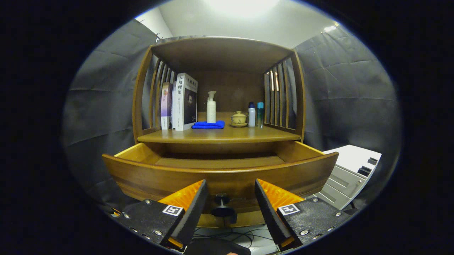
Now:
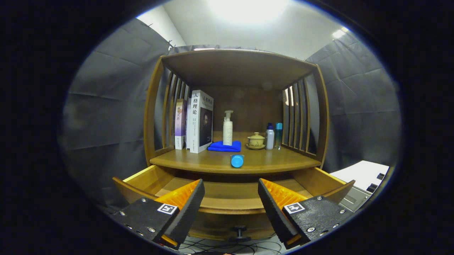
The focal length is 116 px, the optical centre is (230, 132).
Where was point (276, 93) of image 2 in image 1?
[257, 76]
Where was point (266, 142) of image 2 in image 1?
[248, 119]
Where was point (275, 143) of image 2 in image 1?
[257, 121]
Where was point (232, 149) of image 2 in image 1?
[216, 127]
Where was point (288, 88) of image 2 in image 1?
[268, 71]
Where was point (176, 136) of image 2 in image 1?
[162, 117]
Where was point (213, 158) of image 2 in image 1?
[197, 134]
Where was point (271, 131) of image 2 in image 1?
[252, 109]
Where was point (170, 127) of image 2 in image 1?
[156, 109]
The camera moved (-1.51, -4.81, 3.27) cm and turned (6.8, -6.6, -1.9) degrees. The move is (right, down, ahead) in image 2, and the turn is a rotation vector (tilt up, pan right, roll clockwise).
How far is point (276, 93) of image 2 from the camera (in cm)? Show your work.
In image 1: (257, 76)
Lens distortion: too large to triangulate
Depth ≈ 63.1 cm
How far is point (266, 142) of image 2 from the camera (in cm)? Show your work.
In image 1: (248, 119)
Lens distortion: small
With the camera's turn undone = (248, 119) rotated by (-6.8, 6.6, 1.9) degrees = (262, 134)
Disparity in y = 134 - 142 = -8 px, too small to triangulate
Depth ≈ 52.4 cm
